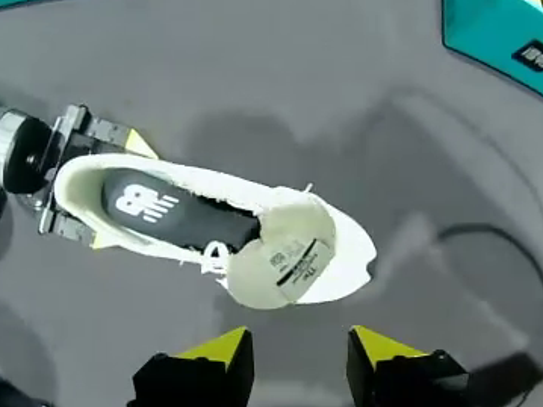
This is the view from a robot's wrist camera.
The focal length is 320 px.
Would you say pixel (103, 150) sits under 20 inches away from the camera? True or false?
true
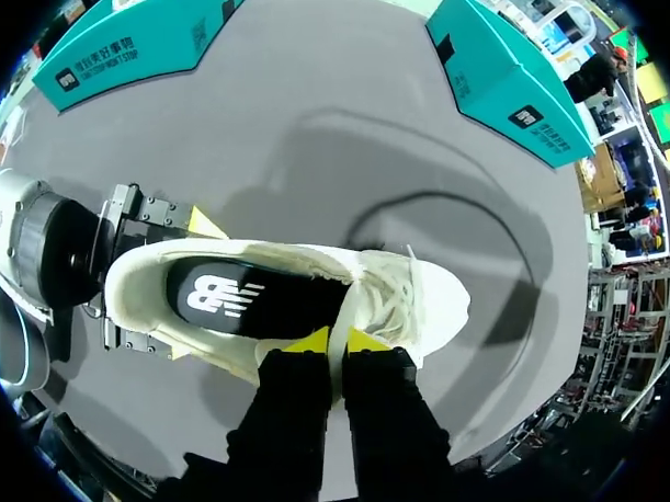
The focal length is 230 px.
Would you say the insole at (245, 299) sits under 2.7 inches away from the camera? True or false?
false
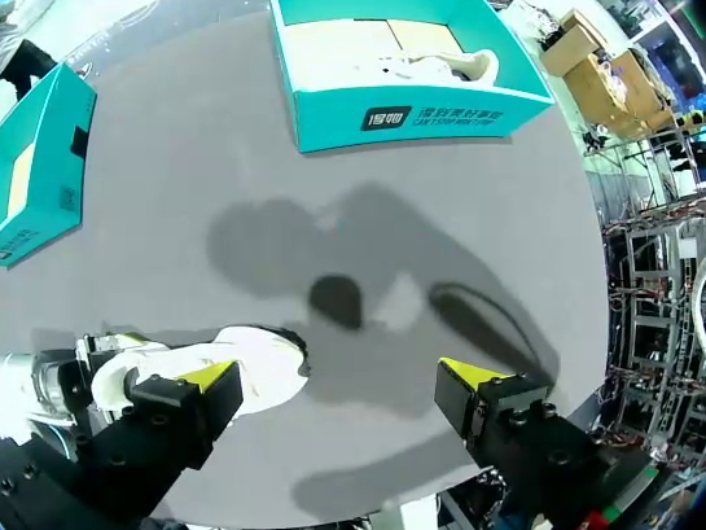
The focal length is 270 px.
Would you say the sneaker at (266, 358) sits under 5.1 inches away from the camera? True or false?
false
